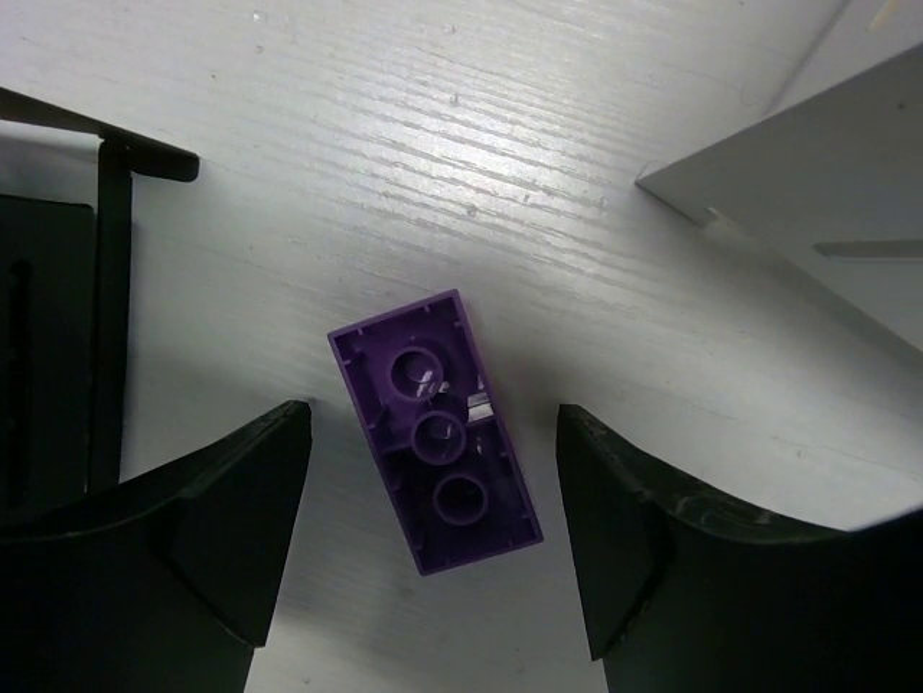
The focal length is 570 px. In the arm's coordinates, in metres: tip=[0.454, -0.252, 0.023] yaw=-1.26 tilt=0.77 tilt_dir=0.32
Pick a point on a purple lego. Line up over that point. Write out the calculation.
Purple lego: pixel (414, 376)
Going straight down, the gripper lands at: (430, 415)
Error right in the image ≈ -0.003 m
Error up in the image ≈ 0.013 m
Image right, in the arm's axes = (cos(yaw), sin(yaw)) = (cos(-1.26), sin(-1.26)) = (0.306, -0.952)
Image up, in the arm's axes = (-sin(yaw), cos(yaw)) = (0.952, 0.306)
Move = error right × image right + error up × image up = -0.003 × (0.306, -0.952) + 0.013 × (0.952, 0.306) = (0.011, 0.007) m
Target = tip + move = (0.454, -0.252) + (0.011, 0.007) = (0.465, -0.245) m
Length of the move = √(0.011² + 0.007²) = 0.013 m
Lined up already (within 0.02 m)? 0.013 < 0.02, so yes
